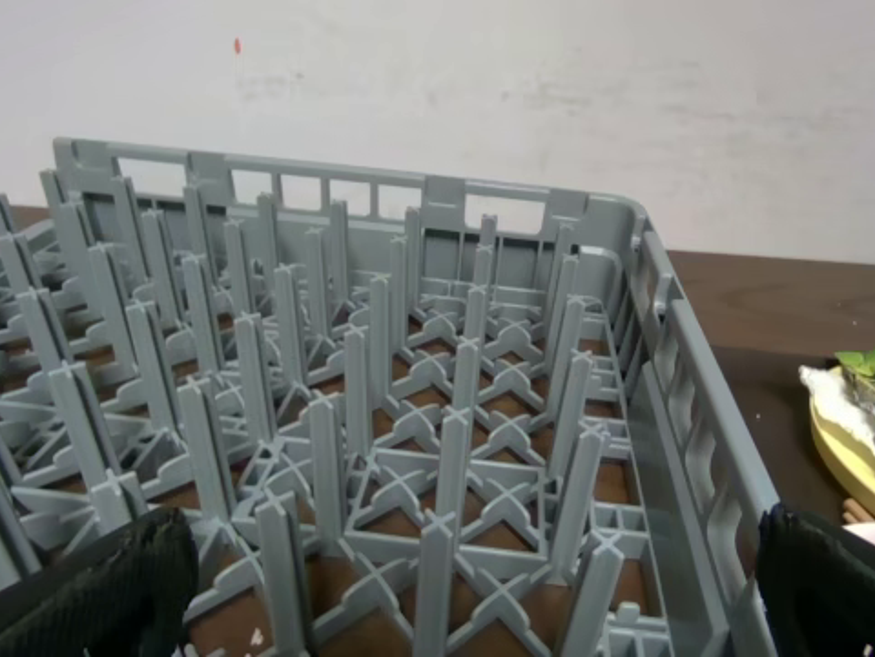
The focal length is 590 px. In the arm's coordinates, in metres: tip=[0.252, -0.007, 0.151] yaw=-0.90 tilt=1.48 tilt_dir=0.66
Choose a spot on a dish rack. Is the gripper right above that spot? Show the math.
Dish rack: pixel (82, 375)
Going straight down, the gripper lands: below the image
Gap right in the image ≈ -0.156 m
Gap up in the image ≈ 0.138 m
Image right, in the arm's axes = (cos(yaw), sin(yaw)) = (cos(-0.90), sin(-0.90)) = (0.622, -0.783)
Image up, in the arm's axes = (-sin(yaw), cos(yaw)) = (0.783, 0.622)
Move = gap right * image right + gap up * image up = -0.156 * (0.622, -0.783) + 0.138 * (0.783, 0.622) = (0.011, 0.208) m
Goal = tip + move = (0.252, -0.007) + (0.011, 0.208) = (0.263, 0.201) m
Distance to move = sqrt(0.011^2 + 0.208^2) = 0.208 m
Lined up (within 0.02 m)? 0.208 >= 0.02, so no
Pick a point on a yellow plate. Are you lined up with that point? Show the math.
Yellow plate: pixel (852, 464)
Going straight down, the gripper lands: below the image
Gap right in the image ≈ 0.230 m
Gap up in the image ≈ 0.182 m
Image right, in the arm's axes = (cos(yaw), sin(yaw)) = (cos(-0.90), sin(-0.90)) = (0.622, -0.783)
Image up, in the arm's axes = (-sin(yaw), cos(yaw)) = (0.783, 0.622)
Move = gap right * image right + gap up * image up = 0.230 * (0.622, -0.783) + 0.182 * (0.783, 0.622) = (0.286, -0.067) m
Goal = tip + move = (0.252, -0.007) + (0.286, -0.067) = (0.538, -0.074) m
Distance to move = sqrt(0.286^2 + (-0.067)^2) = 0.294 m
Lined up (within 0.02 m)? 0.294 >= 0.02, so no
